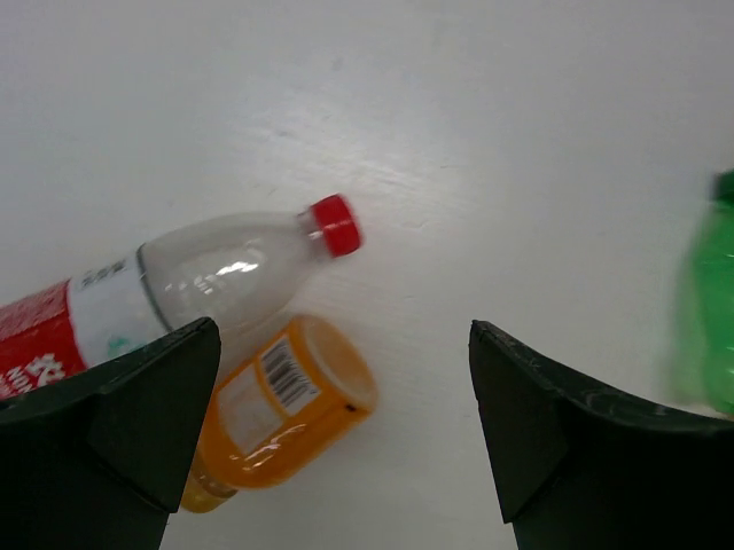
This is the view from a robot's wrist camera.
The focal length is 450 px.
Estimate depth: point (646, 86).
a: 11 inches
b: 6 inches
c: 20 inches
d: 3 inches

a

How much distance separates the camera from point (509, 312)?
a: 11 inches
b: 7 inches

a

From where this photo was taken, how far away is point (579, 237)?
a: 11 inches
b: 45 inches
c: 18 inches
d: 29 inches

a

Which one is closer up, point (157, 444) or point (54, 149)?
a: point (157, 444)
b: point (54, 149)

a

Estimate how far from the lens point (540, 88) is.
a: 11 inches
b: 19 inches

a

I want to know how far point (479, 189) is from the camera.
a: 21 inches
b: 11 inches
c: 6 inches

b

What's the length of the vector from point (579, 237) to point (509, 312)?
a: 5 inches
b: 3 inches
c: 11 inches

b

